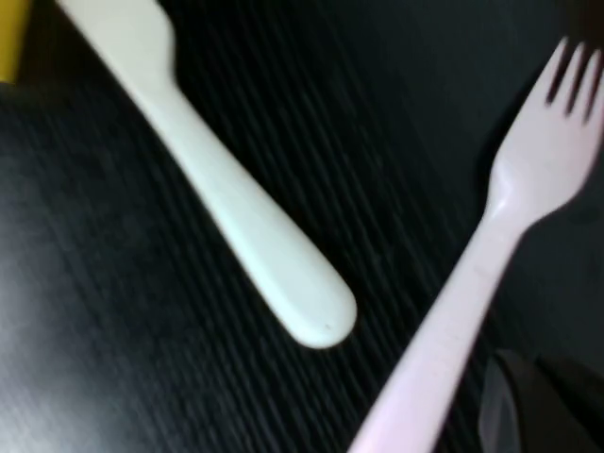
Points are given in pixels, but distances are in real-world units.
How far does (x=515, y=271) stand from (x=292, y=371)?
0.078 m

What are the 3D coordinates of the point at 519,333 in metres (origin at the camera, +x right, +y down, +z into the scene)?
(0.070, 0.030, 0.184)

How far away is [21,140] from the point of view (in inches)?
6.94

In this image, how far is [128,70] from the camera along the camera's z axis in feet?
0.578

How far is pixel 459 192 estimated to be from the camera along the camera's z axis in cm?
17.8

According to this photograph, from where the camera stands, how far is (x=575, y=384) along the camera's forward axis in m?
0.099

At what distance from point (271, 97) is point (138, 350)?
9.0cm

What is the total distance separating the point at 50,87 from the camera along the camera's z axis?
176 millimetres

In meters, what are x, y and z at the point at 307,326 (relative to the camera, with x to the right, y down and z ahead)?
(0.002, 0.027, 0.176)

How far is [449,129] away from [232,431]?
116mm

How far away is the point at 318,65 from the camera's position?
17.8 centimetres

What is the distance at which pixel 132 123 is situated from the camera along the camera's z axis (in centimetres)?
17.6

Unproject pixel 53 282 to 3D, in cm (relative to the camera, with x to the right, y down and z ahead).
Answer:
(-7.7, 1.4, 17.9)

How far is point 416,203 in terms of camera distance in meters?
0.180

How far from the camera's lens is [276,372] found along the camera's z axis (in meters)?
0.181

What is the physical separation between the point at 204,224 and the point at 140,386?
5.5cm

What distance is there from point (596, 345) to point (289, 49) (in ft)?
0.443

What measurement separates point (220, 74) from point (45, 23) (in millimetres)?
54
